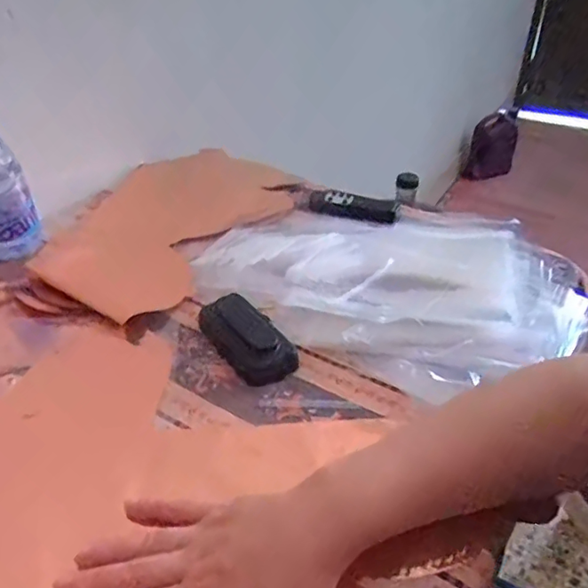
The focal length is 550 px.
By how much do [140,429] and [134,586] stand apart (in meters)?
0.13

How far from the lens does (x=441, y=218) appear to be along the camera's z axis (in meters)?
0.67

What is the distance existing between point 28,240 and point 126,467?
333mm

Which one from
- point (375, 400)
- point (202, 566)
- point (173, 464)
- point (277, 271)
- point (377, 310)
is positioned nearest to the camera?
point (202, 566)

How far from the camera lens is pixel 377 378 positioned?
0.45 meters

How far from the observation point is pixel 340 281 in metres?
0.56

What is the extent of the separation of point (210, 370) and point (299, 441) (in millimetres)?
105

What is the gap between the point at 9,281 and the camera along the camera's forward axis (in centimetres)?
54.5

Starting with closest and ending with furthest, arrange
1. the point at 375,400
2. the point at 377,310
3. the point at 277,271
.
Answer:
the point at 375,400 < the point at 377,310 < the point at 277,271

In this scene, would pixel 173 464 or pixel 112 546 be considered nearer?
pixel 112 546

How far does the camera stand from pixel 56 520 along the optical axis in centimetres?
35.3

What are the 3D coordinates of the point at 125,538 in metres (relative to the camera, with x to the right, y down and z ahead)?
(-0.104, 0.151, 0.336)

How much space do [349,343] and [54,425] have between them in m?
0.24

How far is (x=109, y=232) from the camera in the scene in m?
0.65

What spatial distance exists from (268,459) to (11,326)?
276 mm

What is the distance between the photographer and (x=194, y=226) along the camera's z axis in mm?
664

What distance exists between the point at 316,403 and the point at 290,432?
3.5cm

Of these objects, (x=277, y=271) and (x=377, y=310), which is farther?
(x=277, y=271)

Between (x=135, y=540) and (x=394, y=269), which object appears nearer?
(x=135, y=540)

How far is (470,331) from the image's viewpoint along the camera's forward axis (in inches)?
18.48

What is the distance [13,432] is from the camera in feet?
1.33

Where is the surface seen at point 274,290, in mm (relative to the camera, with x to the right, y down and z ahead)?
(-19, -3, 546)

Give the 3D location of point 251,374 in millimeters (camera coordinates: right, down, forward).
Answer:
(-35, 67, 457)
